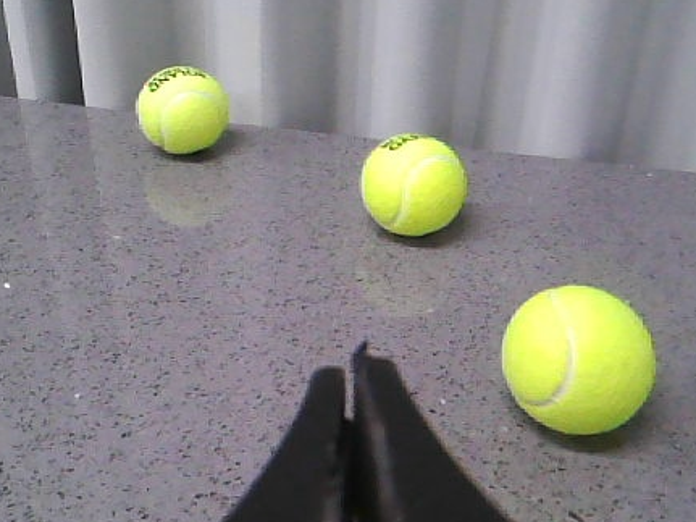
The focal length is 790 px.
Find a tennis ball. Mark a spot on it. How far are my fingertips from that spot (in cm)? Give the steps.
Where the fingertips would meet: pixel (360, 422), depth ≈ 11.7 cm
Tennis ball: pixel (577, 343), depth ≈ 34.6 cm
Forward = object depth - fingertip depth = 34.6 - 11.7 = 22.9 cm
Right of the fingertips ≈ 10.0 cm
Down from the fingertips ≈ 2.8 cm
Total distance = √(forward² + right² + down²) = √(22.9² + 10.0² + 2.8²) = 25.1 cm
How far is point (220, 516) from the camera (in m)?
0.325
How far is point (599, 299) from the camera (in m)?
0.361
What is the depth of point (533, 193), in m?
0.588
